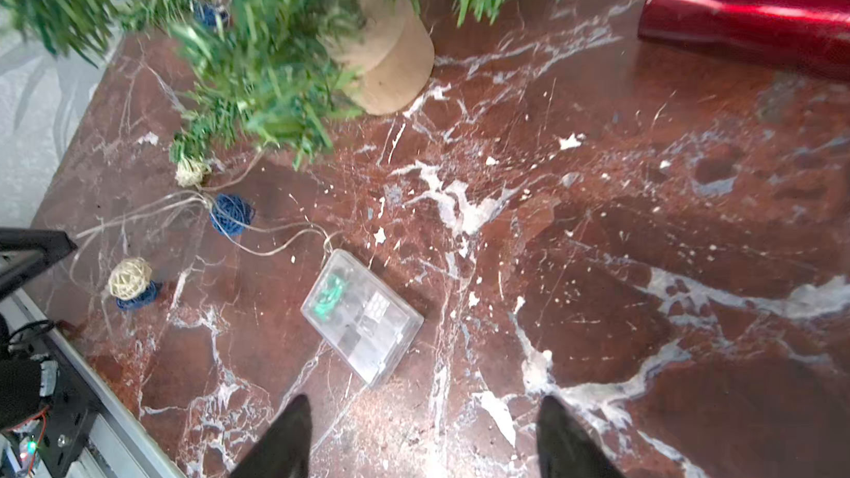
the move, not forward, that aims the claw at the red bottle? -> Move 170 mm to the right and 94 mm up.
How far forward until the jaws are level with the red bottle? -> 112 mm more.
